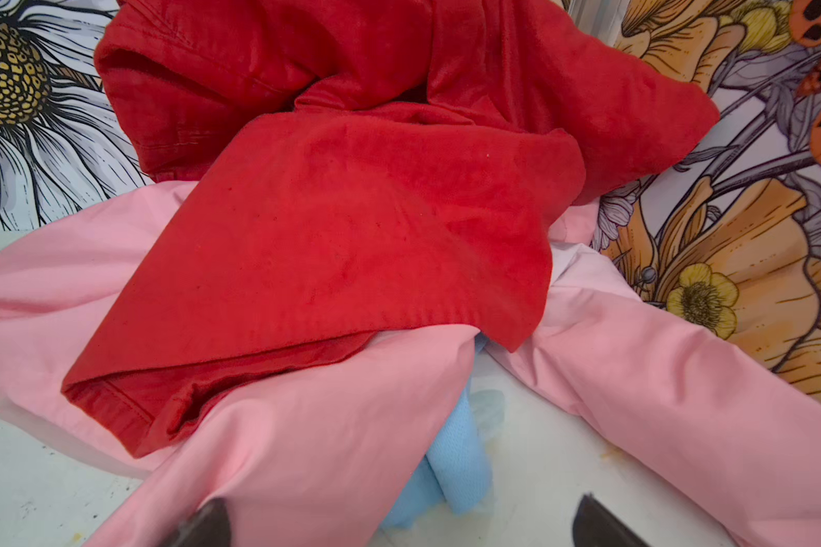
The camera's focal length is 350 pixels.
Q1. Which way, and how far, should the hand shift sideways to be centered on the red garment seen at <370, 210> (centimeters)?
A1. Something like 1.4 cm left.

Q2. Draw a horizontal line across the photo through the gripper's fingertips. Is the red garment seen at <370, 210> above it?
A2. Yes.

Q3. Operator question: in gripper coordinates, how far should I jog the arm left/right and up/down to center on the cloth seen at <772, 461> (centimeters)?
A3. Move the gripper 15.3 cm right and 2.6 cm down.

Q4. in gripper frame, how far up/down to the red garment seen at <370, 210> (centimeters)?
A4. Move 5.1 cm up.

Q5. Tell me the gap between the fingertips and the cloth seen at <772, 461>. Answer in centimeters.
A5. The cloth seen at <772, 461> is 16.1 cm away.

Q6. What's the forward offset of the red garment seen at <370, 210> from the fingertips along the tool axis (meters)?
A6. Roughly 0.126 m.

